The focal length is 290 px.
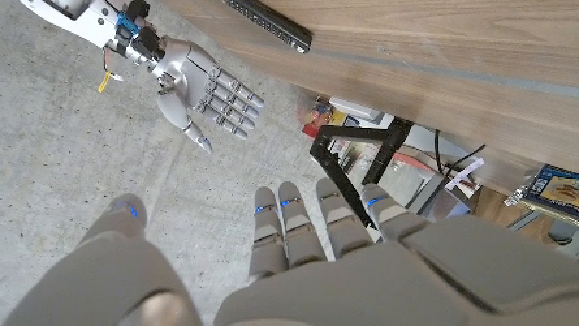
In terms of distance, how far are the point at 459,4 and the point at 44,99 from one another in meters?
0.855

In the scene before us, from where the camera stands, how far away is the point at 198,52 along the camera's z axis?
458 millimetres

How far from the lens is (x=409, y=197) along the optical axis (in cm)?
193.9

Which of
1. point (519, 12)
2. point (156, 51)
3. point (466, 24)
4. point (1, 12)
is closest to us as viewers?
point (519, 12)

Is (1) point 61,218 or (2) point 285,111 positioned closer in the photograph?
(1) point 61,218

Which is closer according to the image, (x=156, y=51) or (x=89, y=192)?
(x=156, y=51)

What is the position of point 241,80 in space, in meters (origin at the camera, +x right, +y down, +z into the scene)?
(-0.175, -0.261, 1.014)

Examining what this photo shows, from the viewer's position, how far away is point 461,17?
29.1 cm

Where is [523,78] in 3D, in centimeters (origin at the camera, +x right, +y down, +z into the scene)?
(22.6, -7.4, 33.7)

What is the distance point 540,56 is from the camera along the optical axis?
0.294 metres

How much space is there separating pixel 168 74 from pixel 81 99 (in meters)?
0.466

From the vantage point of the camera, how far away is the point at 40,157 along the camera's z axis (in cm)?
68.7

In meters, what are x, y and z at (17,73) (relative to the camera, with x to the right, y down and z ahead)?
(-0.652, -0.199, 0.612)

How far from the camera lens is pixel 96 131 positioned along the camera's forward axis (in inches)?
29.91

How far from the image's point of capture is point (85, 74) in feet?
2.317

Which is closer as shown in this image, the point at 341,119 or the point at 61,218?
the point at 61,218

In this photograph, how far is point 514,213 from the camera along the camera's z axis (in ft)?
4.046

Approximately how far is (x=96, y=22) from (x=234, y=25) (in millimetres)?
342

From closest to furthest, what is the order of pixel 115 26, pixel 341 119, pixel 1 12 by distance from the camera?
pixel 115 26
pixel 1 12
pixel 341 119

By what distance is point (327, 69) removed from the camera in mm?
622

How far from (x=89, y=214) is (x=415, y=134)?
40.76 inches

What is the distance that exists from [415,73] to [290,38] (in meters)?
0.185

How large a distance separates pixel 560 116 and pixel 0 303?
50.70 inches
